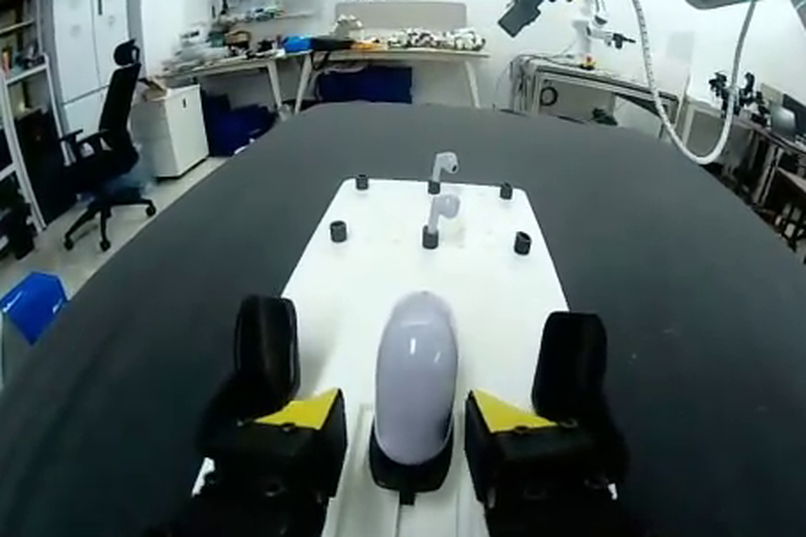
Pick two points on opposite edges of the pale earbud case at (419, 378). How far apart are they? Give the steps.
Physical span ≈ 2.2 cm
Edges: (375, 377), (454, 380)
Span in pixels = √((454 − 375)² + (380 − 377)²) = 79 px
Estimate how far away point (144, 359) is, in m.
0.16
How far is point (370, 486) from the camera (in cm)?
11.5
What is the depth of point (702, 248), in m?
0.27
